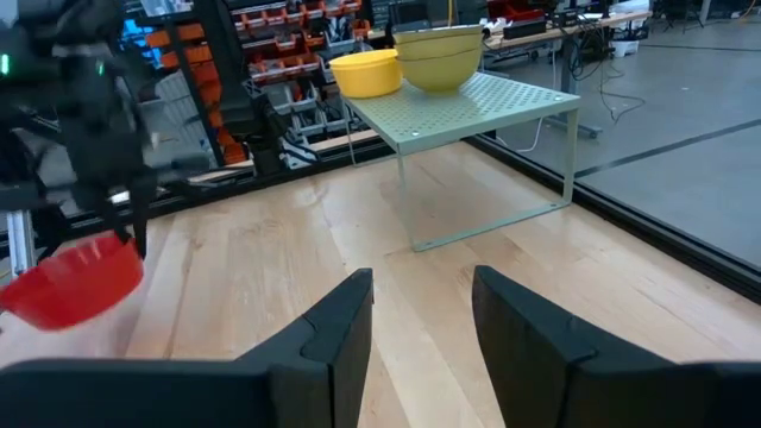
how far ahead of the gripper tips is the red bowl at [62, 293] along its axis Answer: 184 millimetres.
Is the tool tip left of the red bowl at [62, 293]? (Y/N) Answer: N
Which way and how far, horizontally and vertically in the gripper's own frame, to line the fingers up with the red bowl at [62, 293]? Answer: Left: 283 millimetres; down: 120 millimetres.
